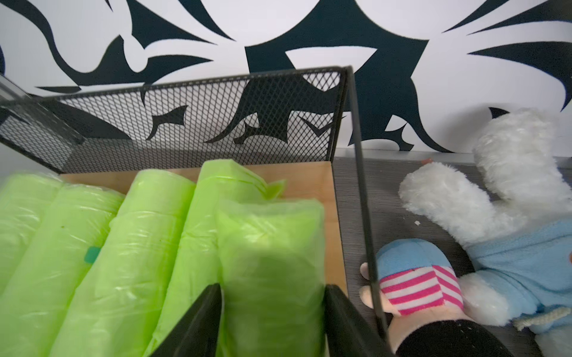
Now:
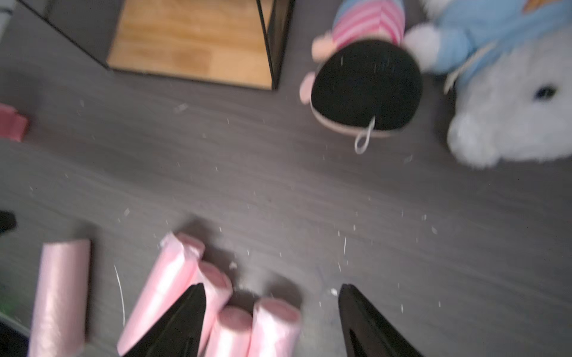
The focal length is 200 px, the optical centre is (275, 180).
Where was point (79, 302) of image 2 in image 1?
out of view
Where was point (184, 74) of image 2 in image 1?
hidden
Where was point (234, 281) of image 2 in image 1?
out of view
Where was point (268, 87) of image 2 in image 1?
hidden
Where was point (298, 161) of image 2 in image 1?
out of view
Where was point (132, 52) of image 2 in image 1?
hidden
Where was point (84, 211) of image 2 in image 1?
out of view
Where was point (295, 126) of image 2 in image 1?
out of view
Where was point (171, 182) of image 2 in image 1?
out of view
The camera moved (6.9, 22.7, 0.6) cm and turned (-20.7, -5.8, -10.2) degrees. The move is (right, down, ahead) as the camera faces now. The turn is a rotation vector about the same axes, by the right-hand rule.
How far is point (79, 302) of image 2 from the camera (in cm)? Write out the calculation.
Same point in image 1: out of view, so can't triangulate
Estimated depth ~ 28.0 cm
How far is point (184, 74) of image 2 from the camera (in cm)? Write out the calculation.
Same point in image 1: hidden, so can't triangulate
Estimated depth ~ 31.8 cm
